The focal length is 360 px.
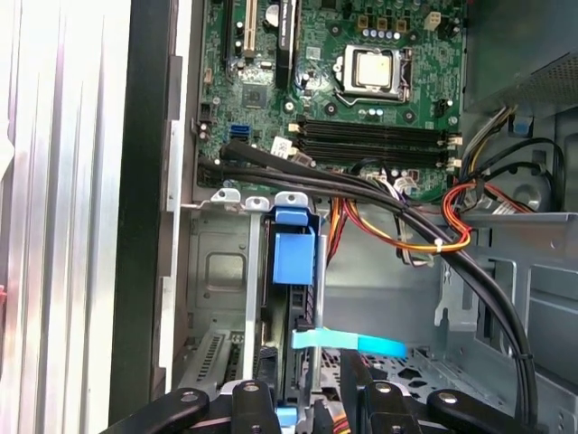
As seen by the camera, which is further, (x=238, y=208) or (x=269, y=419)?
(x=238, y=208)

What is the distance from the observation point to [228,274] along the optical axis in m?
0.34

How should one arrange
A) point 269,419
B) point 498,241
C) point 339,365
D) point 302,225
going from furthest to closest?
1. point 339,365
2. point 498,241
3. point 302,225
4. point 269,419

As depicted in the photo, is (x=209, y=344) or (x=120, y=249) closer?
(x=120, y=249)

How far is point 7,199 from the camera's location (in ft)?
1.06

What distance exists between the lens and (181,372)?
10.49 inches

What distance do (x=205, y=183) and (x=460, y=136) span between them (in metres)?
0.24

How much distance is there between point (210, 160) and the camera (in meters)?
0.30

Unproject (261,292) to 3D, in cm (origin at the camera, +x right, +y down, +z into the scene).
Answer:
(-1.5, 3.8, 19.3)

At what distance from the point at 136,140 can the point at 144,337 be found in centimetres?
9.2

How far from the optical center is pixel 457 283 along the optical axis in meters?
0.30

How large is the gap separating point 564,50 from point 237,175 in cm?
23.6

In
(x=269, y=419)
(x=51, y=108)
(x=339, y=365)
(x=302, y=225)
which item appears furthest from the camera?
(x=51, y=108)

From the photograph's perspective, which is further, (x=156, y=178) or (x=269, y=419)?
(x=156, y=178)

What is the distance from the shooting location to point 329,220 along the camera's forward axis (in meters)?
0.28

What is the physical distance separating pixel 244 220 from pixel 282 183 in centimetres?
9.1

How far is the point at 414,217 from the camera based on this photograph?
10.68 inches

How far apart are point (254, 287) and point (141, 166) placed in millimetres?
82

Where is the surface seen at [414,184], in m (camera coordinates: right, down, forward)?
(0.113, -0.033, 0.322)

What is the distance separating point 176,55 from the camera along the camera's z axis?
0.563ft

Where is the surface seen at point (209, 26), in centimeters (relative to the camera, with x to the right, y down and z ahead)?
(-7.2, -17.7, 32.2)

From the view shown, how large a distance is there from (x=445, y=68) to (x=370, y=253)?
0.633 ft

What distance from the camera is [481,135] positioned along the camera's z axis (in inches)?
13.13
